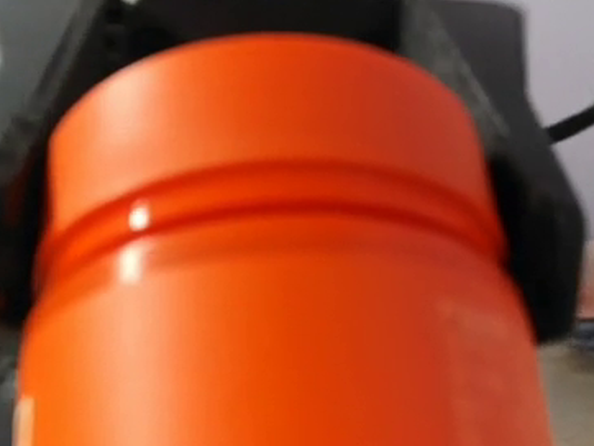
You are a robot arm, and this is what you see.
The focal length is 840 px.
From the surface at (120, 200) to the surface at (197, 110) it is 1.0 centimetres.
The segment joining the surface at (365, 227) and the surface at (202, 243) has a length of 1.3 centimetres.
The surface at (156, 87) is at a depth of 7.4 centimetres.
